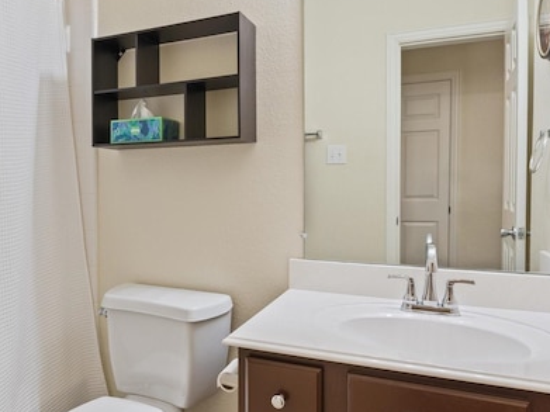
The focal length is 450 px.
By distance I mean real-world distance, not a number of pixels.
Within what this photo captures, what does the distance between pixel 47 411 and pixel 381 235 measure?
1.36 metres

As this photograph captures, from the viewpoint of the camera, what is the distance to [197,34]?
5.28ft

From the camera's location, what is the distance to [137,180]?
1741 millimetres

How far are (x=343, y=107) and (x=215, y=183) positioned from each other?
1.70 ft

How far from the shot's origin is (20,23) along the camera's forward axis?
152cm

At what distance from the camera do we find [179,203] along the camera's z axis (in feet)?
5.54

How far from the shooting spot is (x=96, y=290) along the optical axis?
1.81m

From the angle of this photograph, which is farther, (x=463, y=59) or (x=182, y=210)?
(x=182, y=210)

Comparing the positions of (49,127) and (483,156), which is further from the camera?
(49,127)

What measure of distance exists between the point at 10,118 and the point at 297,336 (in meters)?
1.21

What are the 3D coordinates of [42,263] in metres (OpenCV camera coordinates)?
(-0.88, 0.22, 1.61)

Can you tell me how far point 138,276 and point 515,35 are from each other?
1.49 m

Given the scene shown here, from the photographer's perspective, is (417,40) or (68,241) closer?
(417,40)

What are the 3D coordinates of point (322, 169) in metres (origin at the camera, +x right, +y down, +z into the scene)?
(0.15, -0.12, 1.52)

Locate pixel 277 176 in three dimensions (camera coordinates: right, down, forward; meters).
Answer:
(0.00, -0.10, 1.57)

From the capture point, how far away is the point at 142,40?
5.33 feet

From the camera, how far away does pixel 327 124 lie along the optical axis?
1518 millimetres

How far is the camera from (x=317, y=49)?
1.51 meters

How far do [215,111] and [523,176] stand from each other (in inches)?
39.0

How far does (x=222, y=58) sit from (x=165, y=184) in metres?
0.52

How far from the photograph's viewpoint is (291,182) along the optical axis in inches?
61.2
